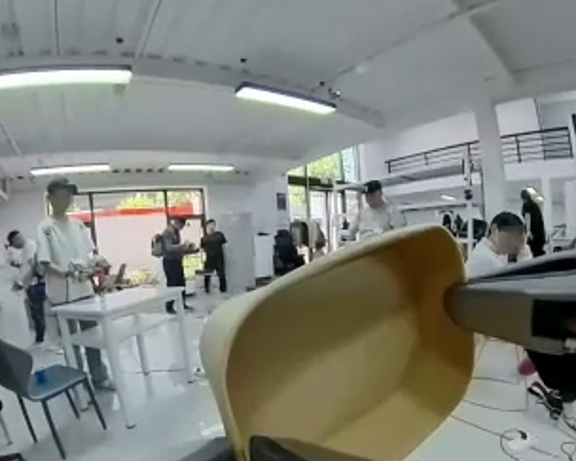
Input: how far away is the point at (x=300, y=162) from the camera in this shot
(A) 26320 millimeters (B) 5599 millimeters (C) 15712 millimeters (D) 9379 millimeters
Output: B
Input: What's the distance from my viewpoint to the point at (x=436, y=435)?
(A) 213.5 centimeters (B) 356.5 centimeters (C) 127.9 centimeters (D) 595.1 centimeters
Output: C
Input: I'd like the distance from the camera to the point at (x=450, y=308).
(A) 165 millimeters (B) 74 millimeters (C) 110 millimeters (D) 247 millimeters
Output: A
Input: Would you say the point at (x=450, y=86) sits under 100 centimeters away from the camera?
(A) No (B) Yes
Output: A
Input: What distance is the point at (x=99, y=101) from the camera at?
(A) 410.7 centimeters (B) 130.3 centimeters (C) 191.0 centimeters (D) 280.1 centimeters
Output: D
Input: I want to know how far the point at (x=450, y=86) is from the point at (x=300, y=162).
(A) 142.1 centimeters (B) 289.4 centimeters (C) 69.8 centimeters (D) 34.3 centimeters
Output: B
